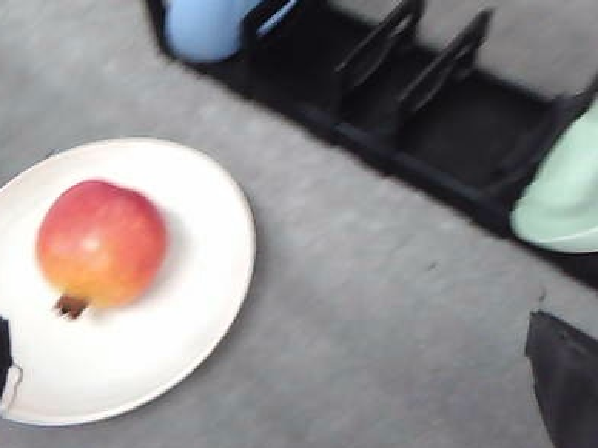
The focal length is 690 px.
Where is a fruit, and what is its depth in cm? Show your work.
Location: (104, 233)
Endpoints: (38, 264), (164, 222)
Span in the image = sqrt((164 - 38)**2 + (264 - 222)**2) = 133 px
True span ~ 7.5 cm
Depth = focal length * true span / span in the image = 690 * 7.5 / 133 = 38.9 cm
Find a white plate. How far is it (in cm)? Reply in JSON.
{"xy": [96, 365], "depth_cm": 42.1}
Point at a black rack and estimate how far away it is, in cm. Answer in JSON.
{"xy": [443, 125], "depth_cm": 50.7}
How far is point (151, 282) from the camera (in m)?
0.454
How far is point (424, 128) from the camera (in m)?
0.506
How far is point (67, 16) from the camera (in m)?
0.639
